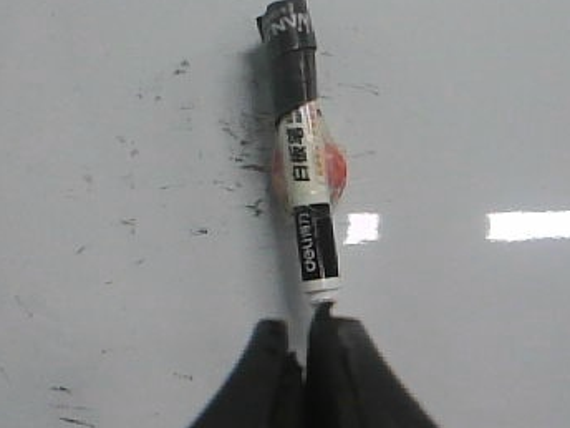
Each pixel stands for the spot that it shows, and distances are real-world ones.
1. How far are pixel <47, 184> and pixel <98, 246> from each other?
Roughly 3.2 centimeters in a straight line.
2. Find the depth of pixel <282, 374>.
It's 10.8 centimeters away.
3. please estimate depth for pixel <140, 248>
Maybe 32.6 centimeters.
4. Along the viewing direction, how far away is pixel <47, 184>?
32.9 centimeters, roughly.
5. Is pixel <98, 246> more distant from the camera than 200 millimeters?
yes
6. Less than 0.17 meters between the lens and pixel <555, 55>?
no
